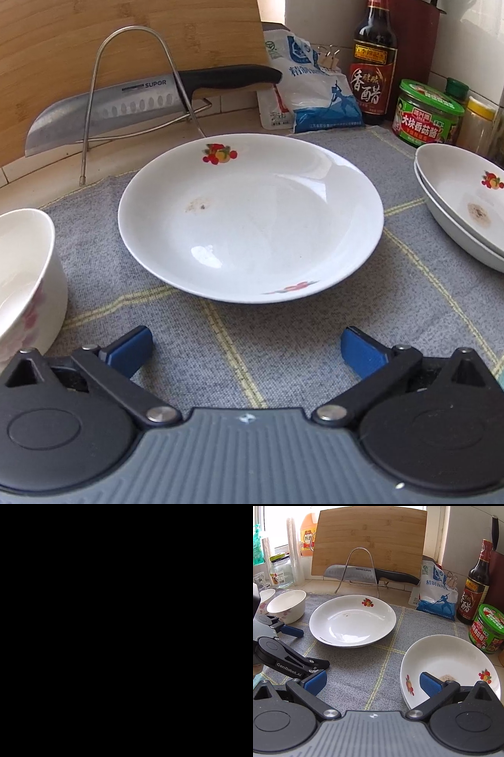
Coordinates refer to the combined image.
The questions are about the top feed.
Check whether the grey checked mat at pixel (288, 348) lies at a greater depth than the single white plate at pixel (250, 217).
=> Nope.
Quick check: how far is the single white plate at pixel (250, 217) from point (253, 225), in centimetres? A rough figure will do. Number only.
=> 1
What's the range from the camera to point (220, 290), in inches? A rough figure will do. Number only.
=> 6
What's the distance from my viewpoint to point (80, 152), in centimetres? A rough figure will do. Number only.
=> 32
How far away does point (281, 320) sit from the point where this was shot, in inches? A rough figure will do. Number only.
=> 6
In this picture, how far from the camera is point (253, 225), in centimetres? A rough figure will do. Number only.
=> 21
